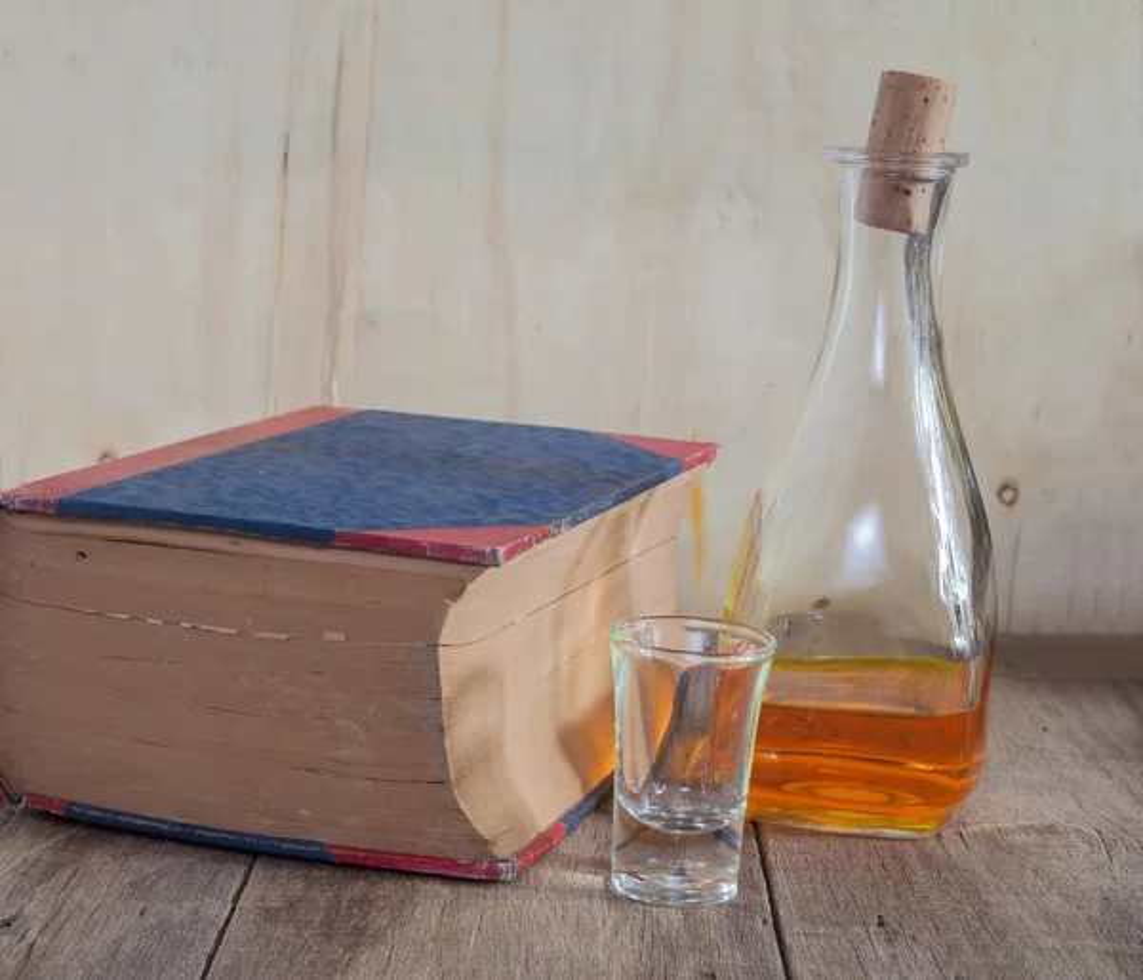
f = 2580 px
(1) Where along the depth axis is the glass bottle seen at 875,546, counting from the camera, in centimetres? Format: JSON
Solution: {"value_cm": 71.4}
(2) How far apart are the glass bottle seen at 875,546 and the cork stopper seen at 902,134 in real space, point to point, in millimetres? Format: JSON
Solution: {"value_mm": 114}
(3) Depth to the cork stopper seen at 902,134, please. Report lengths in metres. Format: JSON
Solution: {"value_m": 0.684}
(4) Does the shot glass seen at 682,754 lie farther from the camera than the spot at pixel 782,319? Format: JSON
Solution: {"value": false}
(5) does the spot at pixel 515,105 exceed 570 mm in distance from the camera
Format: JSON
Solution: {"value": true}
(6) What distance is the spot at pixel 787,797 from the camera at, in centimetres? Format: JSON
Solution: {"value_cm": 70.2}
